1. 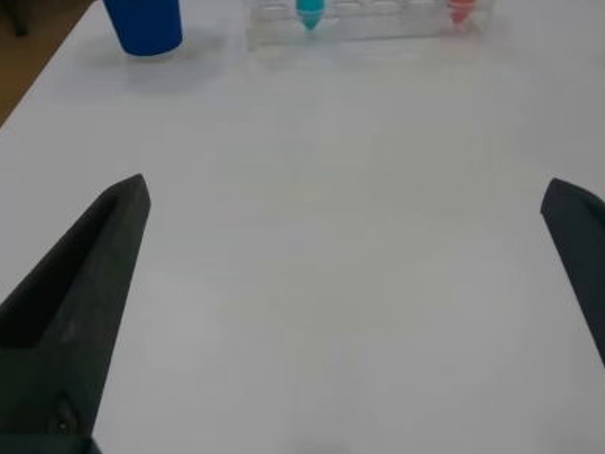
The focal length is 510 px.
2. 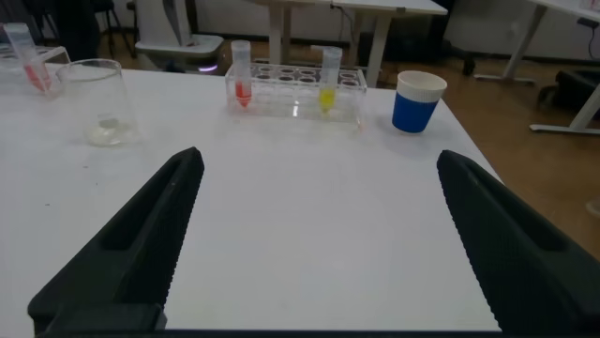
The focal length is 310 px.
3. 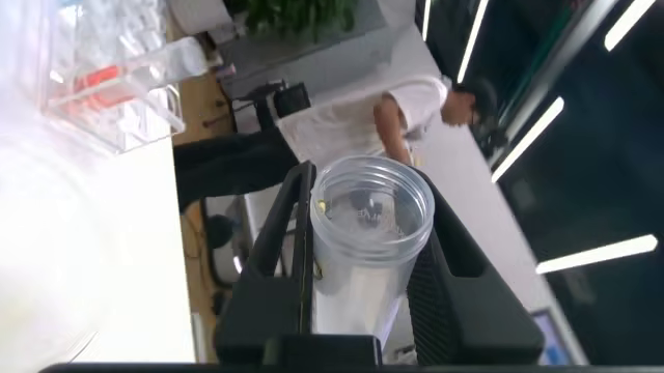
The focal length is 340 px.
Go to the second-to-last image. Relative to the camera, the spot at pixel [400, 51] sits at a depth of 3.019m.
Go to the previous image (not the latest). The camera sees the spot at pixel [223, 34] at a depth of 3.390m.
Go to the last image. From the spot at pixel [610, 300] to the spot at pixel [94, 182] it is 5.039m.
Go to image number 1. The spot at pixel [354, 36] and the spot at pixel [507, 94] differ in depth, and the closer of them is the spot at pixel [507, 94].
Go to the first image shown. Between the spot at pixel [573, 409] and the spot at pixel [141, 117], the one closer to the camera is the spot at pixel [573, 409].
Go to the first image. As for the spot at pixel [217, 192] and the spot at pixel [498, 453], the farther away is the spot at pixel [217, 192].
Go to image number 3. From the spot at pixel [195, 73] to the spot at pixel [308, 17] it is 2.622m.
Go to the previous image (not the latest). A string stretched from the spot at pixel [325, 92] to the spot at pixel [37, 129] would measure 0.475m.
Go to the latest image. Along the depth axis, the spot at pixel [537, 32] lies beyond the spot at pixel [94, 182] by 3.040m.
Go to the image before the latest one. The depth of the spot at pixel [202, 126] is 0.524m.
